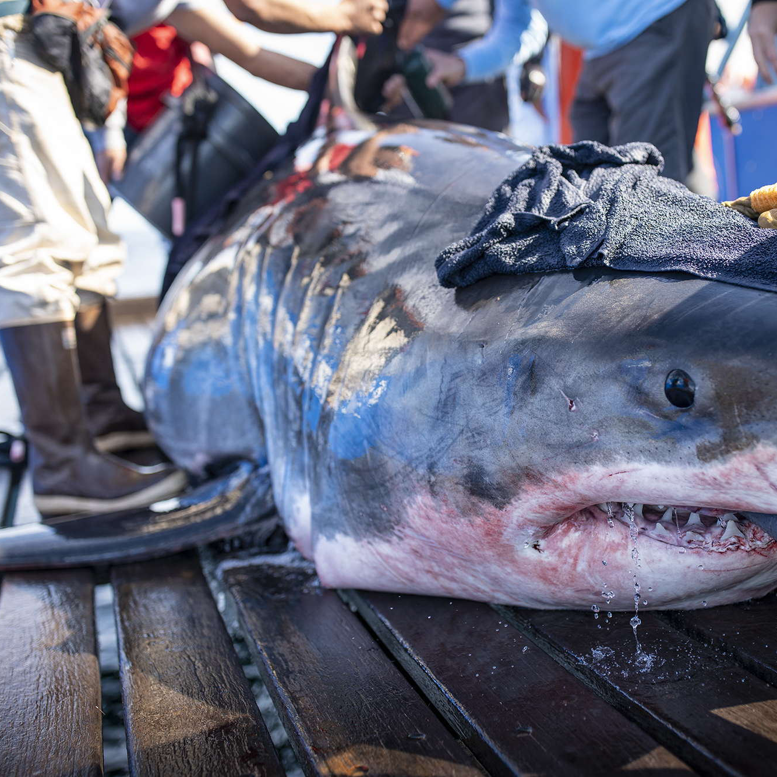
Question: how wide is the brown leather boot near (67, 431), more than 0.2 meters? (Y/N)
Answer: N

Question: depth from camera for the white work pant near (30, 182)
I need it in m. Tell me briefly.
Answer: Estimated at 1.81 meters.

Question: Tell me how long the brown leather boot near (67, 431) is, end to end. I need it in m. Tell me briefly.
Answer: It comes to about 0.38 meters.

